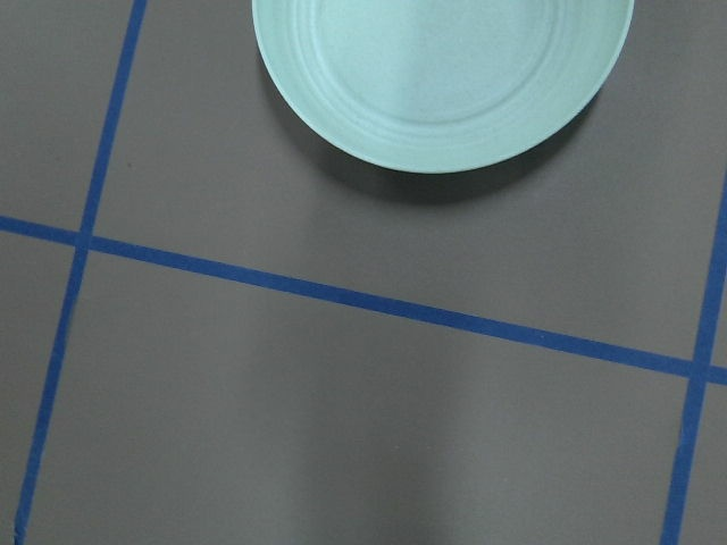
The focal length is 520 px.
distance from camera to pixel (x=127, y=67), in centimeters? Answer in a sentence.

Pixel (x=127, y=67) appears at a camera distance of 36.9 cm.

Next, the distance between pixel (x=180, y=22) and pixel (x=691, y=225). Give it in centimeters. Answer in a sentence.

The actual distance between pixel (x=180, y=22) and pixel (x=691, y=225) is close to 36.2 cm.

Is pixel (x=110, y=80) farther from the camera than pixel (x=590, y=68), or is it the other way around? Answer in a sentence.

For pixel (x=110, y=80) versus pixel (x=590, y=68), the deeper object is pixel (x=110, y=80).

